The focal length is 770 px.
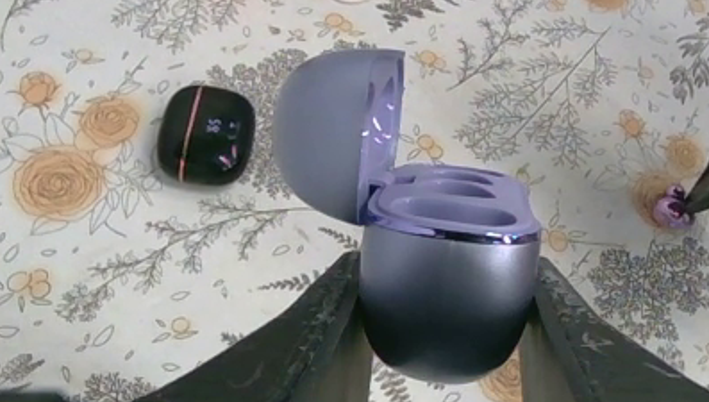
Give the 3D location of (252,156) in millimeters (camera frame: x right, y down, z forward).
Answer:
(-51, -24, 410)

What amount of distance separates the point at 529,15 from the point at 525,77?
0.175ft

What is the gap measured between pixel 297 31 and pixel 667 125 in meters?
0.238

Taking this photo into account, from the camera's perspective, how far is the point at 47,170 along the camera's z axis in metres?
0.388

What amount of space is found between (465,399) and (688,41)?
0.308 metres

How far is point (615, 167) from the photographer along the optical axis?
0.446 meters

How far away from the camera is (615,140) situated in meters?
0.456

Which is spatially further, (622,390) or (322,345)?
(322,345)

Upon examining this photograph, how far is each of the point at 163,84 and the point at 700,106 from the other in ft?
1.097

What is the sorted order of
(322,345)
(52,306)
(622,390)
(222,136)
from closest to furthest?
(622,390) → (322,345) → (52,306) → (222,136)

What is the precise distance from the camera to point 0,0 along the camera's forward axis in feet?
1.409

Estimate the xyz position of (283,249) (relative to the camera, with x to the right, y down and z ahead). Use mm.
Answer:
(-34, 23, 388)

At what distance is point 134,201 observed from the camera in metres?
0.387

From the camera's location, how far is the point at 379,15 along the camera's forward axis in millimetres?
470

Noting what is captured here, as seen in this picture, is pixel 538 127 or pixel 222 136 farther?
pixel 538 127

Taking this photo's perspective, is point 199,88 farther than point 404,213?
Yes

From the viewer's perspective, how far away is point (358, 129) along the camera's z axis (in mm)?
109

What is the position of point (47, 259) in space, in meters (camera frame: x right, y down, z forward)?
(-0.137, 0.026, 0.368)

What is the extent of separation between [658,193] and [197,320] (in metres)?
0.270

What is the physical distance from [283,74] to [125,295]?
0.149 m

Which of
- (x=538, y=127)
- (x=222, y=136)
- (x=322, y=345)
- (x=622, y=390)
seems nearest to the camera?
(x=622, y=390)

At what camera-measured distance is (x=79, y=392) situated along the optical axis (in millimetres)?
342

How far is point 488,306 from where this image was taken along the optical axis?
10.9 centimetres
